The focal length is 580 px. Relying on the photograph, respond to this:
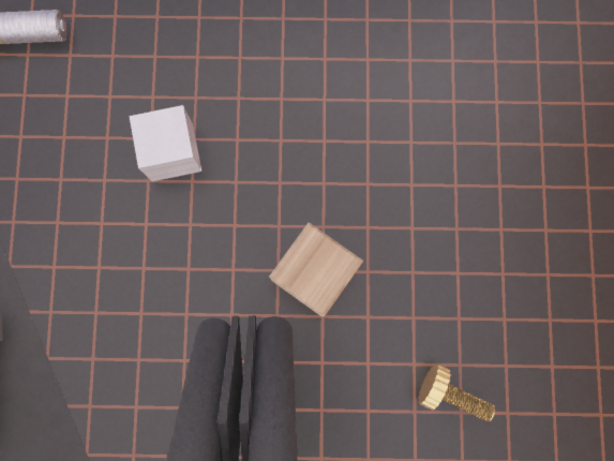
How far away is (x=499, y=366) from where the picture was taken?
264mm

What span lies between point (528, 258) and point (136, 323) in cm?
18.5

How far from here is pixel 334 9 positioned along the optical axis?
0.291 metres

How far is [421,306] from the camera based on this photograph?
26.8 cm

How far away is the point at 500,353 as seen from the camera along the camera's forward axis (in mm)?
265

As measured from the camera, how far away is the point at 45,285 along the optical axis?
26.6 cm

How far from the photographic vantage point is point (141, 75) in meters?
0.283

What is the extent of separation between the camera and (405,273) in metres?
0.270

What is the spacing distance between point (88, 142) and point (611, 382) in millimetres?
268

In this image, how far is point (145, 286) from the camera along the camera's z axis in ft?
0.877

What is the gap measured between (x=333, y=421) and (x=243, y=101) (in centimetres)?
15.7

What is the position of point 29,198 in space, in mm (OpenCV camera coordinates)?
(-132, -15, 273)

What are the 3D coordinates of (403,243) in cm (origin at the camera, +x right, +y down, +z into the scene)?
(4.5, 0.6, 27.2)

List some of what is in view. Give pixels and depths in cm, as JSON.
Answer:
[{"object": "bolt", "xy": [451, 395], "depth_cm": 24.9}, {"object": "cube", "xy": [315, 269], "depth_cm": 24.1}, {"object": "battery", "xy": [9, 27], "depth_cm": 27.2}]

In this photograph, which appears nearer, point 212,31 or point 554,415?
point 554,415

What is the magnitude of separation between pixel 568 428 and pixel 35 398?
0.788 feet
